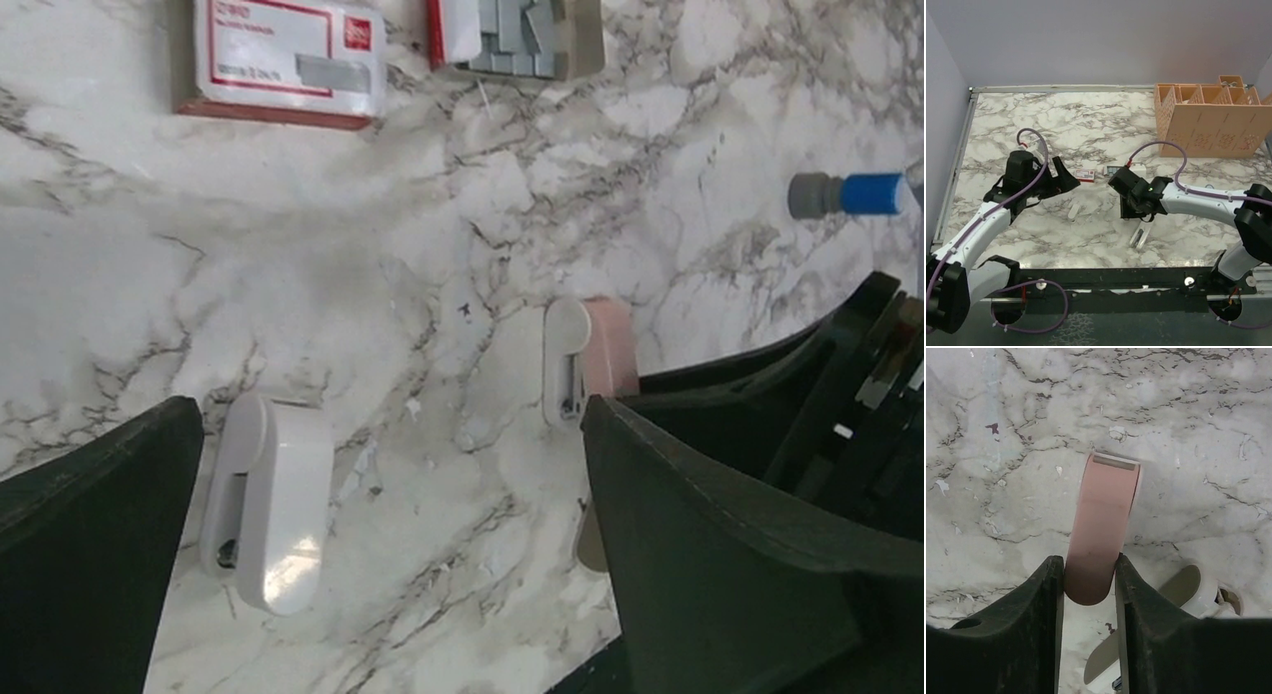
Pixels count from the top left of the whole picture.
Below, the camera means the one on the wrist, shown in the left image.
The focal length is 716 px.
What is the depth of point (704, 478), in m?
0.098
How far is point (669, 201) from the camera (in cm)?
39.4
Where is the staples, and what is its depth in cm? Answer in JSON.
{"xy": [516, 22], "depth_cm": 28.7}
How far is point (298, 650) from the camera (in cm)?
26.7
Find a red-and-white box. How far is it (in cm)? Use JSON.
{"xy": [280, 49], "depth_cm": 22.0}
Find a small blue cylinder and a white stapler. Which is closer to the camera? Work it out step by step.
Small blue cylinder: pixel (857, 193), depth ≈ 45.6 cm
White stapler: pixel (272, 498), depth ≈ 21.2 cm
Compare the depths: 21.2 < 45.6
Answer: white stapler
